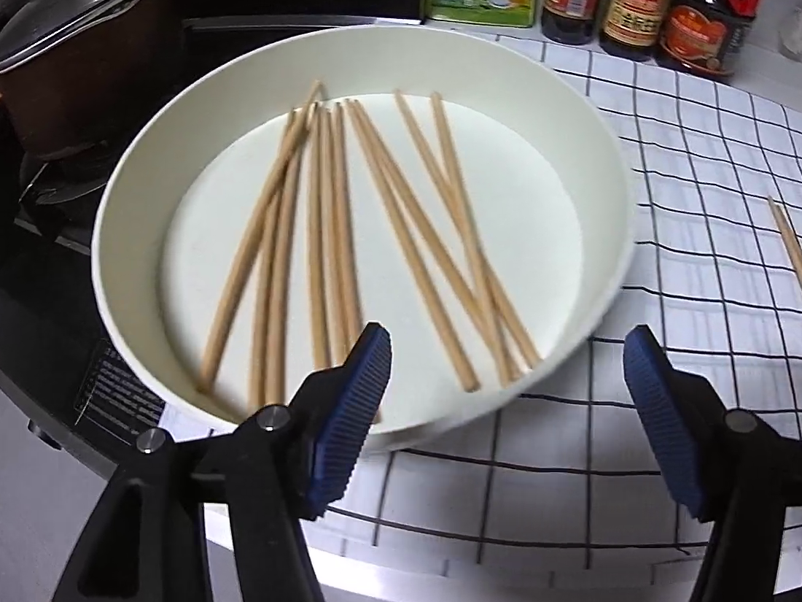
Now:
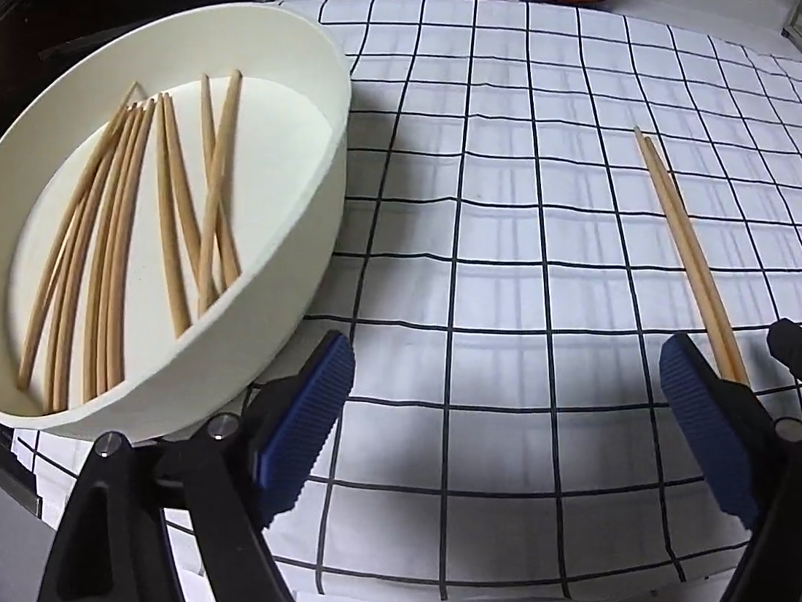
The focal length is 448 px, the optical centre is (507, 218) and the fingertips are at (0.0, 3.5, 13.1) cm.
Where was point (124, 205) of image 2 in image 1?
[339, 208]
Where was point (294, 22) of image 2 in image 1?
[521, 63]
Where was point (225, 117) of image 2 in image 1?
[442, 138]
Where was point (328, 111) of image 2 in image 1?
[554, 154]
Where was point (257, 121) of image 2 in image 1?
[473, 148]
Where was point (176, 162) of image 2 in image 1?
[393, 174]
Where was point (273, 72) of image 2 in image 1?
[482, 103]
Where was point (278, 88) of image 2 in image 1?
[483, 119]
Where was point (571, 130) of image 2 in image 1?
[724, 193]
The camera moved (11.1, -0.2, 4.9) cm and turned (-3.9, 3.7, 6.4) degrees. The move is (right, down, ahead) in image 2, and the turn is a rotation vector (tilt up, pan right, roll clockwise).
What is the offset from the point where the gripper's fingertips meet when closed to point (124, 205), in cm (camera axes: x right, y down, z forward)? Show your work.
Match in image 1: (339, 208)
Lens distortion: too large to triangulate
Depth by eye: about 19.2 cm
Right of the camera: about -22.7 cm
Down from the camera: about -0.8 cm
Offset = (right, down, depth) - fingertips = (-22.7, -0.8, 19.2) - (0.0, 3.5, 13.1) = (-22.7, -4.3, 6.1) cm
Between the fingers? no
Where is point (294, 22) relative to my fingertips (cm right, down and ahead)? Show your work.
Match in image 1: (521, 63)
Lens distortion: too large to triangulate
Depth by eye: about 23.1 cm
Right of the camera: about -13.0 cm
Down from the camera: about -11.9 cm
Offset = (right, down, depth) - fingertips = (-13.0, -11.9, 23.1) - (0.0, 3.5, 13.1) = (-13.0, -15.4, 10.0) cm
Between the fingers? no
